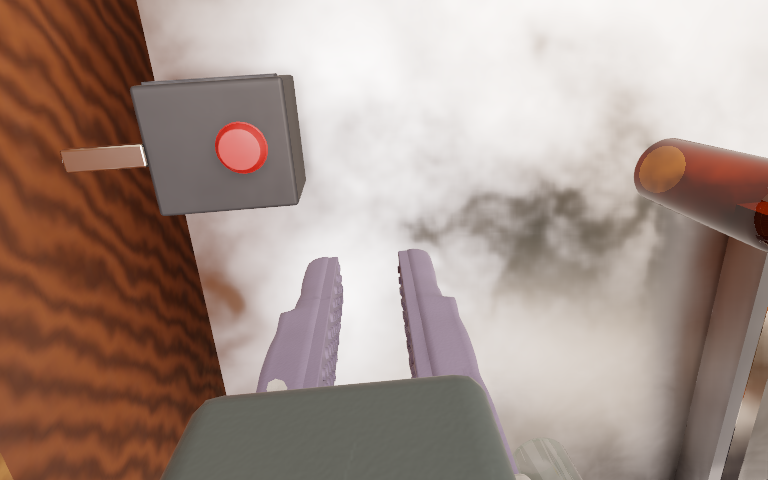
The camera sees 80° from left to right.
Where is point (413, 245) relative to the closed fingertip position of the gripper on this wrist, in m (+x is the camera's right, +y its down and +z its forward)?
(0.033, -0.007, 0.268)

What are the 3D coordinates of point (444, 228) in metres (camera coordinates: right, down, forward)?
(0.057, -0.011, 0.432)

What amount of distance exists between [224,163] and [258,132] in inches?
1.24

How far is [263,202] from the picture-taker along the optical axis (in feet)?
1.092

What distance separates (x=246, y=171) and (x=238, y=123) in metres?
0.033

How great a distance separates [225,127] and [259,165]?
0.033 meters

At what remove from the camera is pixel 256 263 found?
16.91 inches

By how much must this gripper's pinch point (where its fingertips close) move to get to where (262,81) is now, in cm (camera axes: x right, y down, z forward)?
(-7.6, -11.8, 13.6)

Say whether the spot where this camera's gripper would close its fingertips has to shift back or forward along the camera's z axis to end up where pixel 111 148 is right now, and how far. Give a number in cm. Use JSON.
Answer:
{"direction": "forward", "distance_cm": 14.0}

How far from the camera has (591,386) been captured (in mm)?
515

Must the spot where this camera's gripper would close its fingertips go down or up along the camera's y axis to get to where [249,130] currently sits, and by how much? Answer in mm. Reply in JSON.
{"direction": "up", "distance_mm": 86}

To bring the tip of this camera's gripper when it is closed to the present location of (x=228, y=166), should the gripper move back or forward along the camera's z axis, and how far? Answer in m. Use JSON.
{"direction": "forward", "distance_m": 0.146}

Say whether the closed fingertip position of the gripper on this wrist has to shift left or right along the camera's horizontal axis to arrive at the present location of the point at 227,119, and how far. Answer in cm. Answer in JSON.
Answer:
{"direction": "left", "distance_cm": 10.1}

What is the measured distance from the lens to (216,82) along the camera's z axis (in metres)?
0.302

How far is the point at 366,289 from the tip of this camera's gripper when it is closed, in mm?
283

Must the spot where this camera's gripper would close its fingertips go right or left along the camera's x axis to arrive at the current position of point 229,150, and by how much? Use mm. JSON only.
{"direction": "left", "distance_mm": 100}

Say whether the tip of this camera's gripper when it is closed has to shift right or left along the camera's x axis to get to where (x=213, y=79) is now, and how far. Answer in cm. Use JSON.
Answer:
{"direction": "left", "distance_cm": 10.9}

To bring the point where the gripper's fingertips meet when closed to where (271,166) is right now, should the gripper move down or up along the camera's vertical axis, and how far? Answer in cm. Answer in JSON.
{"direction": "up", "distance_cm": 6.4}

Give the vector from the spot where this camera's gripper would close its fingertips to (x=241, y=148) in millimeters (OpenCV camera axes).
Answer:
(-91, -74, 142)

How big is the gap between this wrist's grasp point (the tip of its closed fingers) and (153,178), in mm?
225
